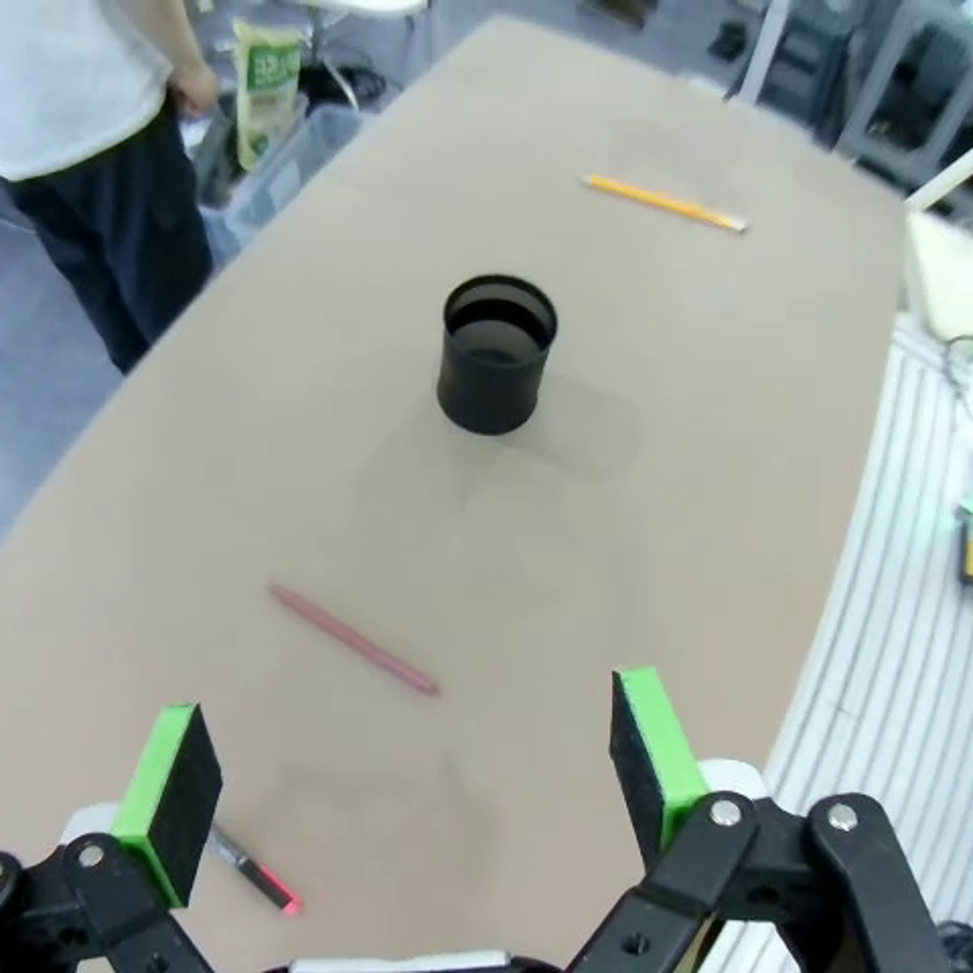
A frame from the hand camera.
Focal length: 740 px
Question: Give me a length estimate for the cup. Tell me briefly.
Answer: 126 mm end to end.

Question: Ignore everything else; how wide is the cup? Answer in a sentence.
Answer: That'd be about 74 mm.

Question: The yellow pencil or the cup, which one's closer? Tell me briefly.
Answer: The cup.

